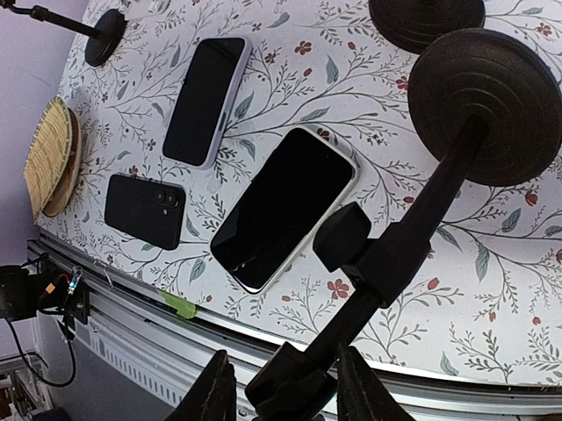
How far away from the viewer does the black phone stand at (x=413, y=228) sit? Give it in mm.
114 mm

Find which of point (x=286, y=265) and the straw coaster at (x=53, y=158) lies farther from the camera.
The straw coaster at (x=53, y=158)

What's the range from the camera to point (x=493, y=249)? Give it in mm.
194 mm

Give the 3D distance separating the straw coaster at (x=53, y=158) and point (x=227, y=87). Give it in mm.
388 mm

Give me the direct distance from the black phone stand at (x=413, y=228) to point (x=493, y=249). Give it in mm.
140 mm

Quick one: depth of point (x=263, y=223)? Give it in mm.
261 mm

